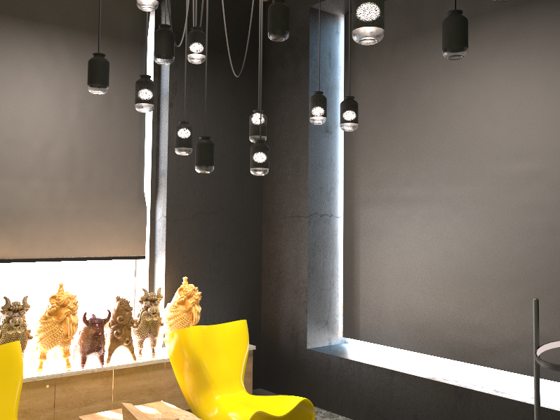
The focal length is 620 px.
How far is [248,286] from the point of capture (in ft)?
20.3

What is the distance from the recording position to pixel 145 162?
5.82 metres

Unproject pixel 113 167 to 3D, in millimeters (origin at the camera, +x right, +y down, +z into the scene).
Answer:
(-1491, -383, 5500)

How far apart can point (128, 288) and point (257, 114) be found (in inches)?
97.7

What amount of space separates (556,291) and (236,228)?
2909 millimetres

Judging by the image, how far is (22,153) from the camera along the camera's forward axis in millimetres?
4991

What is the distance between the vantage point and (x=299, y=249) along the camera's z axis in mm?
5857

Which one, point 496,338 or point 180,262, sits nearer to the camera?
point 496,338

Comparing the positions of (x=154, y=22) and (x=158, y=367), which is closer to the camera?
(x=158, y=367)

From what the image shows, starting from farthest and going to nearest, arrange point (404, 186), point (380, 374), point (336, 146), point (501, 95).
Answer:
point (336, 146) > point (404, 186) > point (380, 374) > point (501, 95)

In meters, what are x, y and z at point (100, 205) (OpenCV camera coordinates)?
(-1.58, -0.04, 5.41)

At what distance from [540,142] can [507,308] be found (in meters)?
1.25

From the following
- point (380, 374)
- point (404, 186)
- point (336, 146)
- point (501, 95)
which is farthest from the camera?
point (336, 146)

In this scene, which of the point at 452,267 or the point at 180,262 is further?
the point at 180,262

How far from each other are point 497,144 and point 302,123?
1831 mm

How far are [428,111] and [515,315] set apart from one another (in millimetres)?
1796

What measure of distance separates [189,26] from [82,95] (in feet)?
4.00

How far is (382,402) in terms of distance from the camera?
16.6ft

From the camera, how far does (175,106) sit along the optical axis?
565 cm

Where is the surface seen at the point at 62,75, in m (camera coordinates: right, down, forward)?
(-1.85, -1.15, 5.21)

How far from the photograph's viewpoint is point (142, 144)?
225 inches

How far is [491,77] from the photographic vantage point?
4.83 metres

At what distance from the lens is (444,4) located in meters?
5.17
